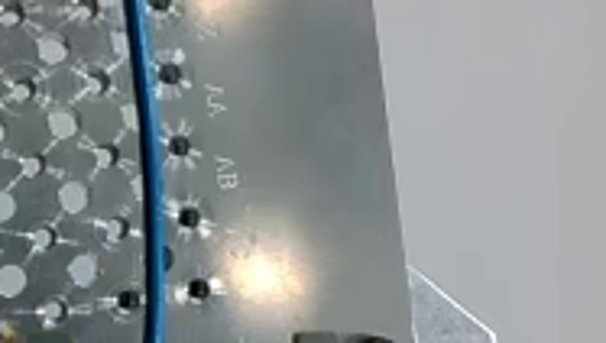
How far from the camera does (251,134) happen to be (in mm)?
273

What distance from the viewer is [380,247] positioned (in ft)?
0.930

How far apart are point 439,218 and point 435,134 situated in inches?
1.02

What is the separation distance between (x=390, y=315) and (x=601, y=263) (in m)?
0.085

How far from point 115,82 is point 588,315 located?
0.171 meters

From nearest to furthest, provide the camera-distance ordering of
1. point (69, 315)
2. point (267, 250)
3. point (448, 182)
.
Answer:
point (69, 315) → point (267, 250) → point (448, 182)

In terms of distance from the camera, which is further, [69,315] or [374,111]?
[374,111]

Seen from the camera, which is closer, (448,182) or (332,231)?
(332,231)

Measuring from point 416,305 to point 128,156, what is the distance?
10.2cm

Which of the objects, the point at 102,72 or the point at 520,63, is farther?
the point at 520,63

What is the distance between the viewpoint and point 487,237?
315mm

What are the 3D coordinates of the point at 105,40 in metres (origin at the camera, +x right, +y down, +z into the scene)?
(-0.053, -0.035, 0.261)

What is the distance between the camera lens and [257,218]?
0.893 ft

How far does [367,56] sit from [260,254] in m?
0.064

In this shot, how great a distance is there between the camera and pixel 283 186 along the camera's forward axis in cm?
27.5

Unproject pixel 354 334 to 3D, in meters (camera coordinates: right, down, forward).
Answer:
(0.015, 0.047, 0.280)

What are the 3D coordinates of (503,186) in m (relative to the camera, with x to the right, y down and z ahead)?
(0.062, 0.005, 0.318)

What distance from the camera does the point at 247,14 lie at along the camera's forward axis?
0.904ft

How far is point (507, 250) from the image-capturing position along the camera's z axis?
0.318 m

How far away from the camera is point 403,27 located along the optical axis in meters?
0.308

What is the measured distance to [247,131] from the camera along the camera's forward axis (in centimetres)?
27.3

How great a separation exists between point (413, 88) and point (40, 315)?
133mm

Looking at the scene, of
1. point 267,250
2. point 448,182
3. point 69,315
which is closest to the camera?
point 69,315
